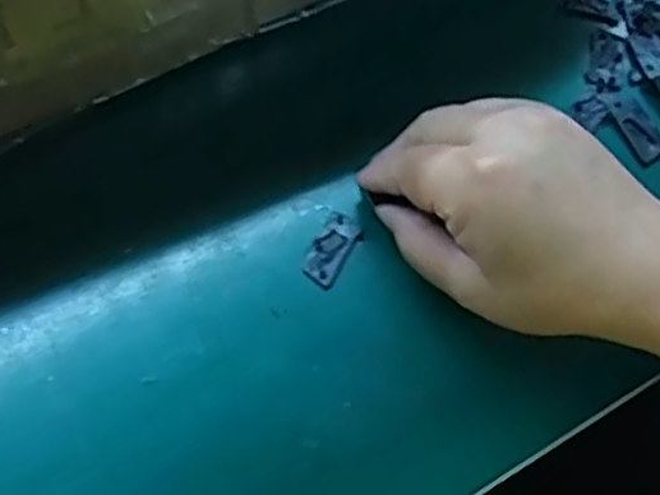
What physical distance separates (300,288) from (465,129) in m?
0.104

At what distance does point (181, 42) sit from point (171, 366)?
0.502 feet

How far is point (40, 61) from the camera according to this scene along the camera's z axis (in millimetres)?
336

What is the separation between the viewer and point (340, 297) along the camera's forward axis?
35.5 cm

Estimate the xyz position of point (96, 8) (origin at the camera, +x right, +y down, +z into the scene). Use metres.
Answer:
(-0.095, -0.097, 0.324)

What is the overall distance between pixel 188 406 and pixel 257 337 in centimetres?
4.1

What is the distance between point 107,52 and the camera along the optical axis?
13.72 inches

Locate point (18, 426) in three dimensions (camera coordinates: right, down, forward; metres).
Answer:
(-0.128, 0.074, 0.329)

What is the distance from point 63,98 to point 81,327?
10.7 centimetres

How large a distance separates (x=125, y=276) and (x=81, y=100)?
0.293ft

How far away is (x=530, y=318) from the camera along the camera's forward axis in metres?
0.308

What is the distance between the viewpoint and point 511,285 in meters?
0.301

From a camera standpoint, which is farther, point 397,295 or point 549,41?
point 549,41

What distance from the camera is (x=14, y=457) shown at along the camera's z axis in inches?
12.74

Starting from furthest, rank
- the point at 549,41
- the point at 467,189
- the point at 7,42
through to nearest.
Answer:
the point at 549,41 > the point at 7,42 > the point at 467,189

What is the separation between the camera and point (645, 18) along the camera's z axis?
0.414m

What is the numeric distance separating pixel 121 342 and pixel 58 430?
0.044 meters

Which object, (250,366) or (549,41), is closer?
(250,366)

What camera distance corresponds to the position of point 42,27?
320 mm

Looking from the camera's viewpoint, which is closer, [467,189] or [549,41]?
[467,189]

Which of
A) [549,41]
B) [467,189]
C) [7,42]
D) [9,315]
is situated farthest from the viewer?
[549,41]

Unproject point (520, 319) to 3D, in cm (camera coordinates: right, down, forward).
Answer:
(7.4, 2.8, 31.0)

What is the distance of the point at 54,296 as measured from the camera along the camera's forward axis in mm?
351
